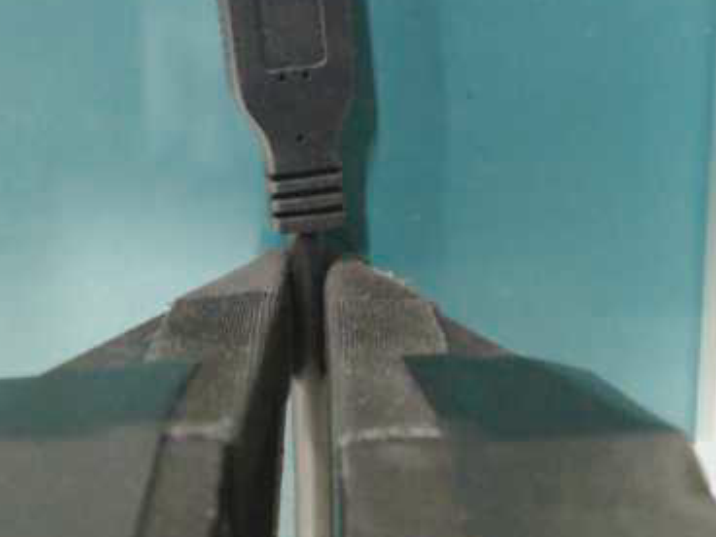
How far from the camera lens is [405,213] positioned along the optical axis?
0.16 meters

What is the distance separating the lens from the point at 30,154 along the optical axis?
0.16 m

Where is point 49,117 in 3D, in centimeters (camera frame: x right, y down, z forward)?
(-3.8, -1.9, 15.7)

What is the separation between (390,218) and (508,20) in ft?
0.10

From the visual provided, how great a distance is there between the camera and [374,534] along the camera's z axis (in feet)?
0.25

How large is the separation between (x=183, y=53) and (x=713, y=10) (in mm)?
64

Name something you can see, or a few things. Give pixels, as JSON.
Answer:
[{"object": "thin black USB cable", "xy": [288, 30]}]

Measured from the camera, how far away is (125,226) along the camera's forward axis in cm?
16.2

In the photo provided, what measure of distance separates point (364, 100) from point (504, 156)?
0.063 feet

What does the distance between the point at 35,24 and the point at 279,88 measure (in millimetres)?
31

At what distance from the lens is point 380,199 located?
0.529 feet

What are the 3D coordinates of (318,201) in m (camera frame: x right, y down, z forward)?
(-0.005, -0.009, 0.163)

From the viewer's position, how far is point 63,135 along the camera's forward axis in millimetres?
158

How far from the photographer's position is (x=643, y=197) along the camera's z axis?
16.2 cm

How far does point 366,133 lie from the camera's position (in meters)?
0.16
